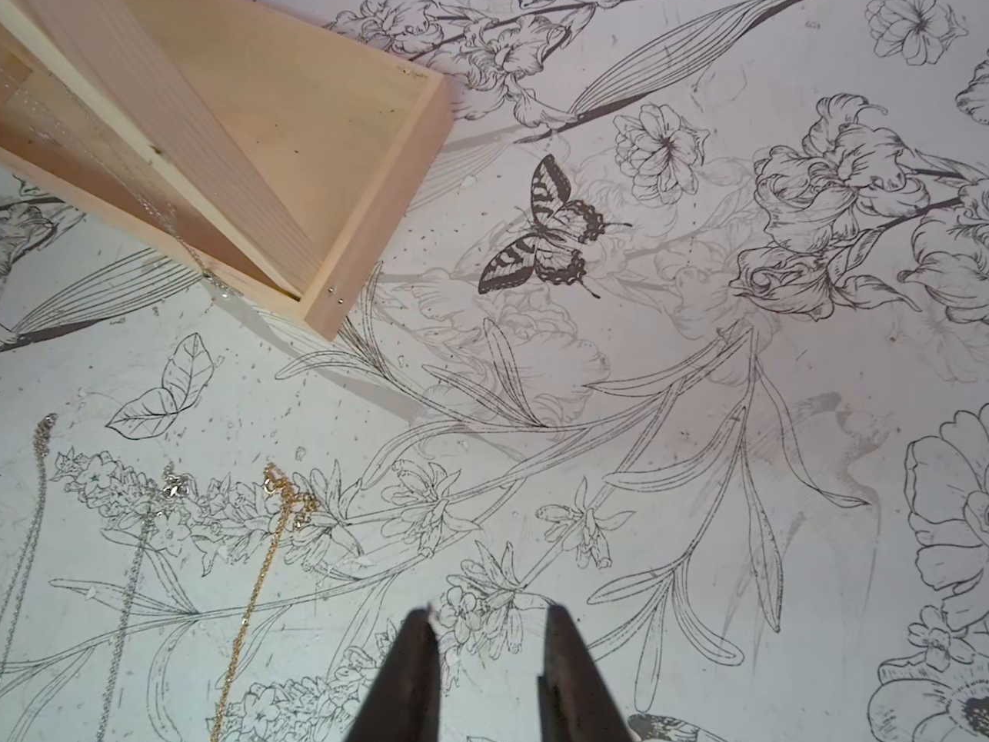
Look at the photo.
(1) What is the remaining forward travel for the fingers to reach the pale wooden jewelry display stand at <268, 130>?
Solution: The pale wooden jewelry display stand at <268, 130> is 0.293m ahead.
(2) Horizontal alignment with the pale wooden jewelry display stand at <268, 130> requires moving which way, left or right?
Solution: left
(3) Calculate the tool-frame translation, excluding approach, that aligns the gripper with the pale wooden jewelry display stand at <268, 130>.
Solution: To line the gripper up with the pale wooden jewelry display stand at <268, 130> in its own frame, it should move 0.141m left and 0.054m up.
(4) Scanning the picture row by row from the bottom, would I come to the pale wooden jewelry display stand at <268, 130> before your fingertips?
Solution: No.
